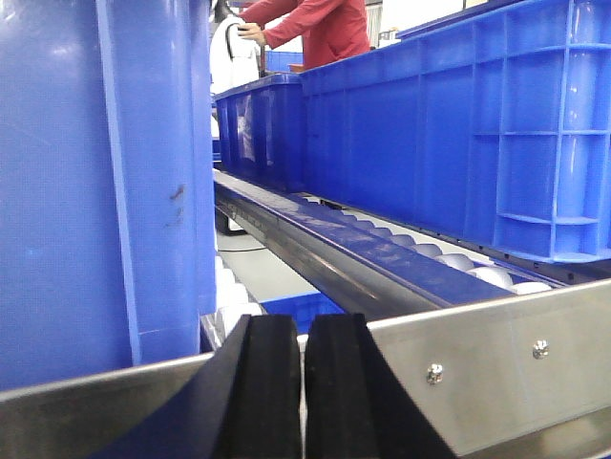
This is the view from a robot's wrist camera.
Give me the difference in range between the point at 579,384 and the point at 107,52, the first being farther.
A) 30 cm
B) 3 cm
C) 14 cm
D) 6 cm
D
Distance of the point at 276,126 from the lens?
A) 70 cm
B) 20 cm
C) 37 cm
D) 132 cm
A
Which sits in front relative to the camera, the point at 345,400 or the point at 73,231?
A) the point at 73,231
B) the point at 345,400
B
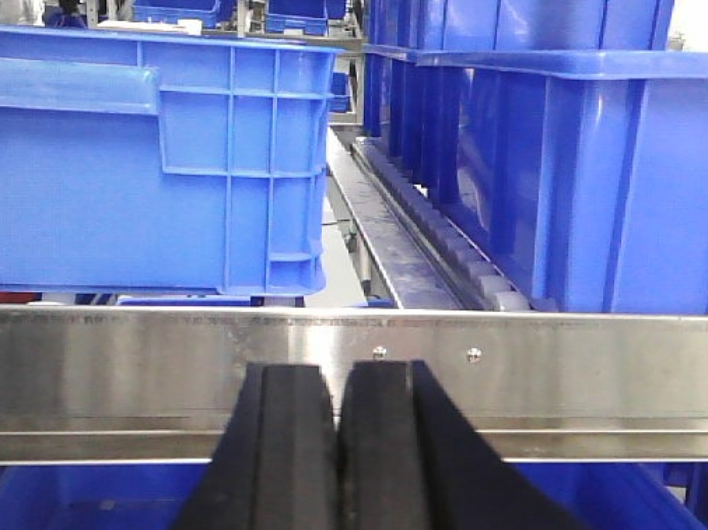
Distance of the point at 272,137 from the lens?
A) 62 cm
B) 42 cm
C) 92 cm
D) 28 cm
B
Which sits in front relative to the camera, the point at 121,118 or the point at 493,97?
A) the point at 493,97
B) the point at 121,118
B
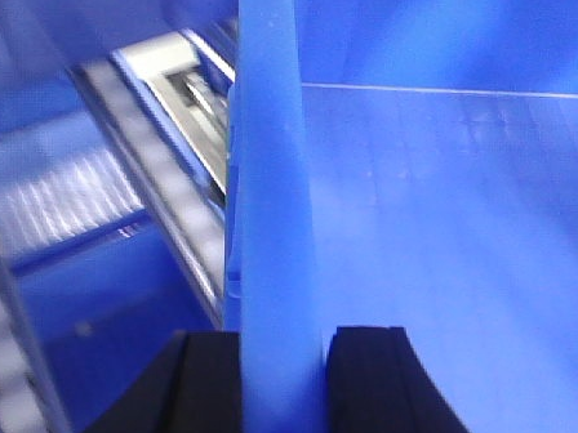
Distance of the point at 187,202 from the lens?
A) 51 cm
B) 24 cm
A
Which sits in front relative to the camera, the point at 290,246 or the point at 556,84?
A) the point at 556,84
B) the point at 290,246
B
